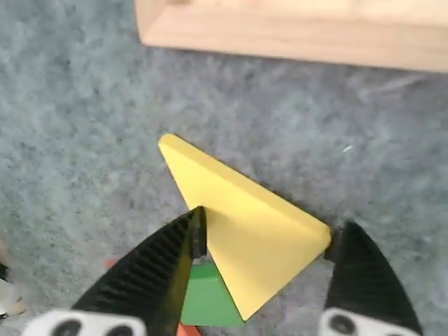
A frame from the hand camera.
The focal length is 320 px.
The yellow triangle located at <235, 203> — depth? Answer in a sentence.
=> The estimated depth of the yellow triangle located at <235, 203> from the camera is 116 millimetres.
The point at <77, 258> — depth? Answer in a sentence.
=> The estimated depth of the point at <77, 258> from the camera is 175 millimetres.
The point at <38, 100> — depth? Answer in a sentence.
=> The estimated depth of the point at <38, 100> from the camera is 123 millimetres.
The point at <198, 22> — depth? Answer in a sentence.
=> The estimated depth of the point at <198, 22> from the camera is 91 millimetres.
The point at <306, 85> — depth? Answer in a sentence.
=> The estimated depth of the point at <306, 85> from the camera is 100 millimetres.
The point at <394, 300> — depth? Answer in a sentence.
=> The estimated depth of the point at <394, 300> from the camera is 83 millimetres.
